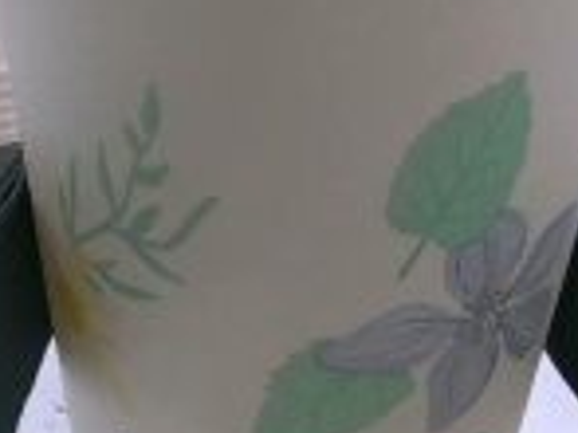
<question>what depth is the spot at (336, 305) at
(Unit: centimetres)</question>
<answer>Roughly 6.5 cm</answer>
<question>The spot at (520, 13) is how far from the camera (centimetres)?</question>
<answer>Roughly 5.9 cm</answer>
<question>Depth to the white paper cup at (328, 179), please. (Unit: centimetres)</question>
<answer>Roughly 6.0 cm</answer>
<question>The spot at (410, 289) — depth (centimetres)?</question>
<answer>Roughly 6.6 cm</answer>
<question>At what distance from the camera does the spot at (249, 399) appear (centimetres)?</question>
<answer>Roughly 7.0 cm</answer>
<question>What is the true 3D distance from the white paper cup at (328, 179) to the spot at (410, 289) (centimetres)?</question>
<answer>Roughly 1.2 cm</answer>
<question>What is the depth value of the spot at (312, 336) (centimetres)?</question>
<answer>Roughly 6.6 cm</answer>
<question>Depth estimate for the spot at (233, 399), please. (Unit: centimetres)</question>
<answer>Roughly 7.0 cm</answer>
